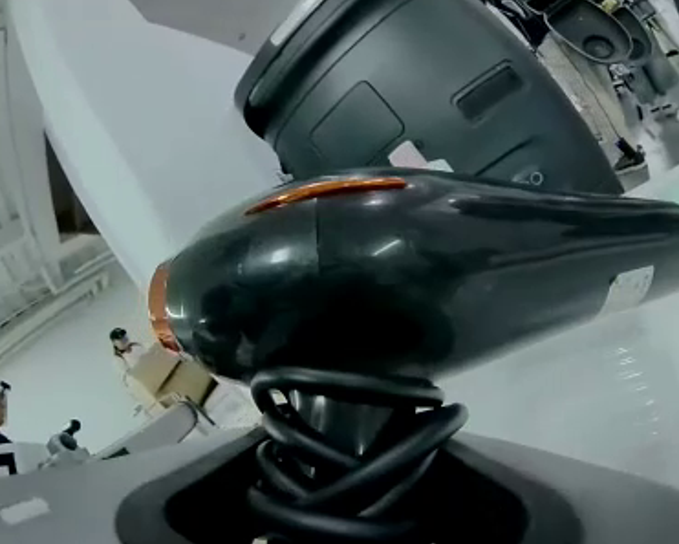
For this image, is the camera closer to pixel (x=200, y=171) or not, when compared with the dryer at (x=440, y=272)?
no
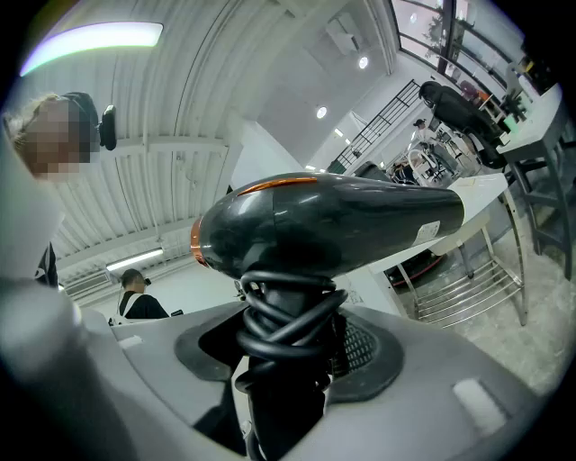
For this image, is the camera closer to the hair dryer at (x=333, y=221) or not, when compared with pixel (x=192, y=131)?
yes
